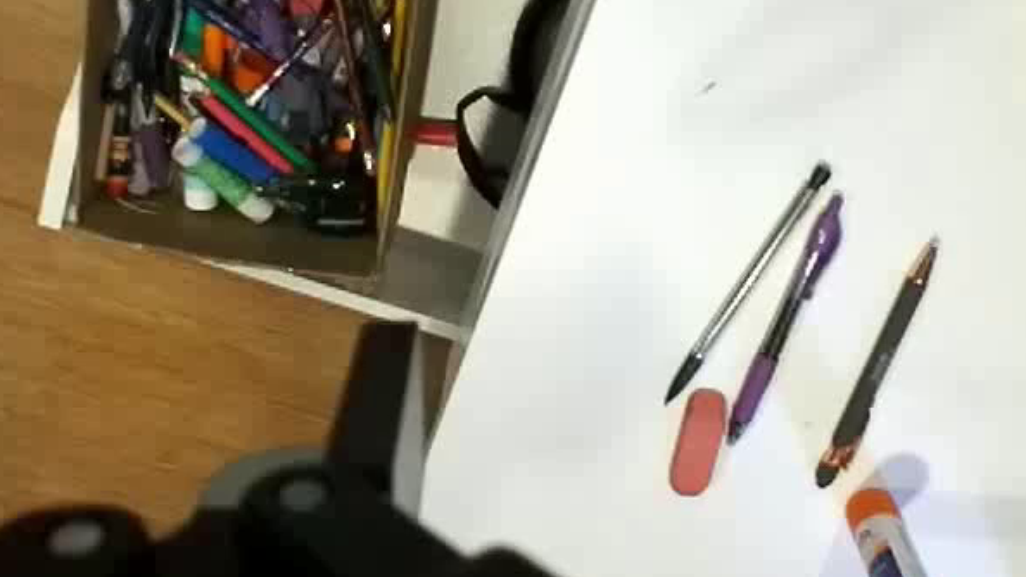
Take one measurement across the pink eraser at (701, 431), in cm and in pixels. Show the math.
Real size ≈ 5.8 cm
Edges: (685, 495), (713, 389)
Size in pixels = sqrt((713 - 685)^2 + (495 - 389)^2) = 110 px
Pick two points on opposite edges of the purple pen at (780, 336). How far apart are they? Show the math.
Real size ≈ 13.8 cm
Edges: (733, 441), (842, 198)
Size in pixels = sqrt((842 - 733)^2 + (441 - 198)^2) = 266 px
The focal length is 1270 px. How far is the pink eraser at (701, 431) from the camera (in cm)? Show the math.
Depth = focal length * real size / size in pixels = 1270 * 5.8 / 110 = 67.0 cm
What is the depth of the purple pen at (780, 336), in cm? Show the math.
Depth = focal length * real size / size in pixels = 1270 * 13.8 / 266 = 65.9 cm
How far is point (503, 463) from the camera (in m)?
0.668
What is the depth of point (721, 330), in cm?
63.7
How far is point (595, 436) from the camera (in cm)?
66.1
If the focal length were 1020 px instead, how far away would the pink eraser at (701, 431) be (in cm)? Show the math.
Depth = focal length * real size / size in pixels = 1020 * 5.8 / 110 = 53.8 cm
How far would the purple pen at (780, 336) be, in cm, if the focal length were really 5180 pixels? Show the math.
Depth = focal length * real size / size in pixels = 5180 * 13.8 / 266 = 268.7 cm
